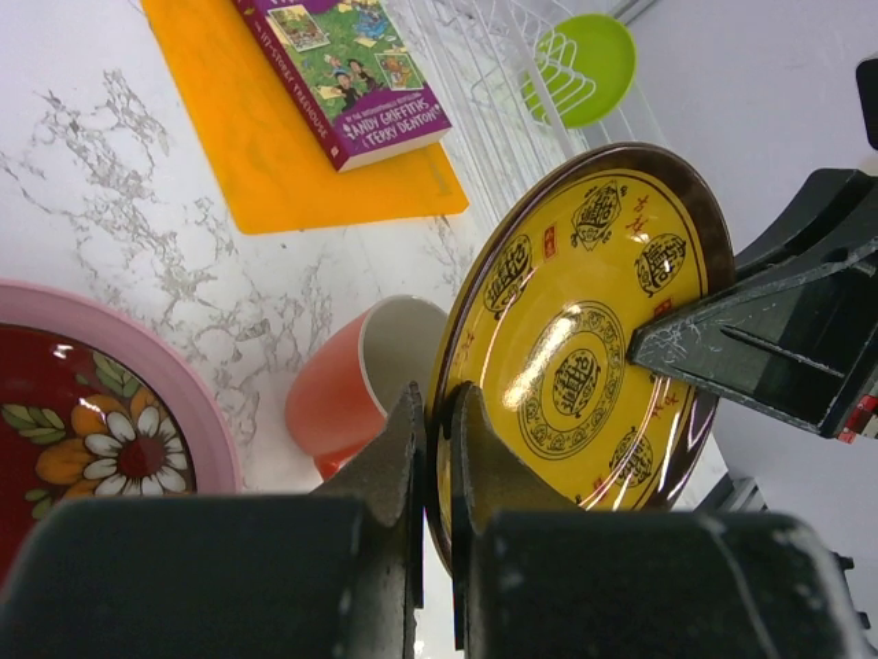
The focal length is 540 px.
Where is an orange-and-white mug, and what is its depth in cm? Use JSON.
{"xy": [349, 385], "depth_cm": 26.2}
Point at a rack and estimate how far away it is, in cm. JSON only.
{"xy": [486, 51], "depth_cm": 72.2}
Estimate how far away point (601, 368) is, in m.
0.194
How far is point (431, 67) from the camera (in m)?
0.607
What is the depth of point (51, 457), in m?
0.233
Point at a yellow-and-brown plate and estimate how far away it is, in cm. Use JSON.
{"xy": [618, 240], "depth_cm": 17.7}
